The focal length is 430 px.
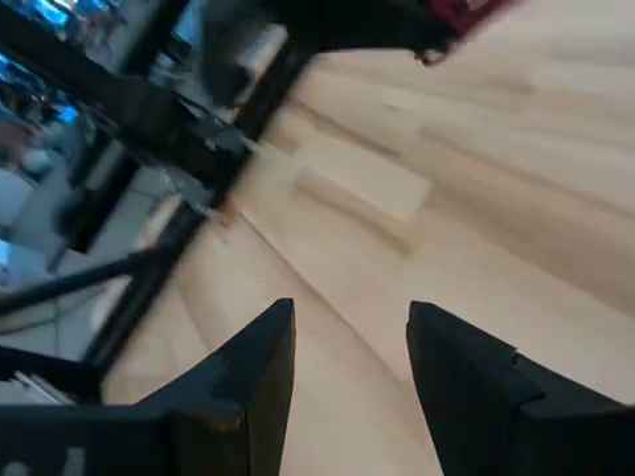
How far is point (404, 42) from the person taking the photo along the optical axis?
0.725 feet

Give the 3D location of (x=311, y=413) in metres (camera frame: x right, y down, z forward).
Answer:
(-0.005, 0.138, 0.337)

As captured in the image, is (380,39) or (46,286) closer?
(380,39)

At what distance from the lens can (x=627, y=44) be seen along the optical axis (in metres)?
0.285

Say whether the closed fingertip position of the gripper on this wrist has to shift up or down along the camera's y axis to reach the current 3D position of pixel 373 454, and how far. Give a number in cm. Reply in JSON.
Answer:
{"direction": "down", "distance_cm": 12.7}

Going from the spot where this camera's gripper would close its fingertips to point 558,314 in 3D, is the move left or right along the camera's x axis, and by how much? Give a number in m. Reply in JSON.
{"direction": "right", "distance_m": 0.129}

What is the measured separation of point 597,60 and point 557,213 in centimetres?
11.8

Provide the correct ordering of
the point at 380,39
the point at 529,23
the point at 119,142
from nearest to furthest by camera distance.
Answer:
the point at 380,39 < the point at 529,23 < the point at 119,142

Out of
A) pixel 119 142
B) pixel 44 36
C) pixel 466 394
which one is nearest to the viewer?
pixel 466 394

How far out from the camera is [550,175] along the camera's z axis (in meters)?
0.283

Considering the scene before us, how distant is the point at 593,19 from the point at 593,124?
9.3 cm

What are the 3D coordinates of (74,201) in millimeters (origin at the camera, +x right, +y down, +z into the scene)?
(-477, -71, 838)

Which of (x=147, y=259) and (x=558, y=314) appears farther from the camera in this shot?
(x=147, y=259)

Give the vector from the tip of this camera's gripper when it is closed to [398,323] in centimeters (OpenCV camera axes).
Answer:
(5.0, 4.4, 20.8)

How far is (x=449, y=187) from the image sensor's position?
1.107ft

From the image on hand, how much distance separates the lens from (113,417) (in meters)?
0.035

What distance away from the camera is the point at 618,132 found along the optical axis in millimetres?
264

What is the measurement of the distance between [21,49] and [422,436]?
505 mm

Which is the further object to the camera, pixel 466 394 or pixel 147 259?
pixel 147 259

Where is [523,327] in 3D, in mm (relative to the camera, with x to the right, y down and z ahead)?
(123, 54, 256)

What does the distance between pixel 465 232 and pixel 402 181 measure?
0.084 metres

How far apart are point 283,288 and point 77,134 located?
84.2 centimetres

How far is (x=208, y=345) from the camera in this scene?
472 millimetres

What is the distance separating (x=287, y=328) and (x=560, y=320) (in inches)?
8.46

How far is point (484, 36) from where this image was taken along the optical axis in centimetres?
37.9

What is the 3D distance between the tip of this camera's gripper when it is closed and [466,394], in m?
0.039

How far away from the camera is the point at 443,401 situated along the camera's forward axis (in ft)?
0.274
